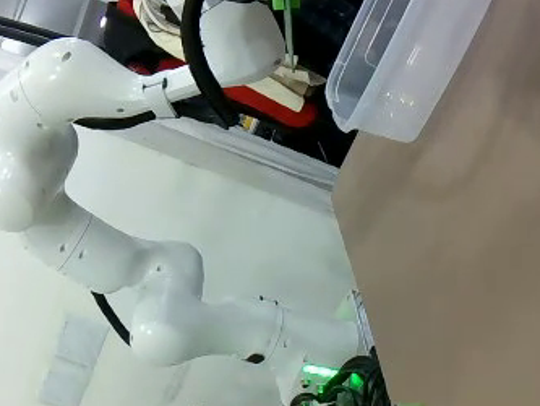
(1) Please tell me the depth of pixel <390, 12> as seen from the camera. (Unit: metres) Answer in JSON.
Solution: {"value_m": 0.83}
(2) Which of the two, pixel <115, 278> or pixel <206, 281>, is further from the camera? Answer in JSON.
Solution: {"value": "pixel <206, 281>"}
(3) Seen from the camera, which is farther off, pixel <133, 317> or pixel <247, 163>? Answer in JSON.
Solution: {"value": "pixel <247, 163>"}
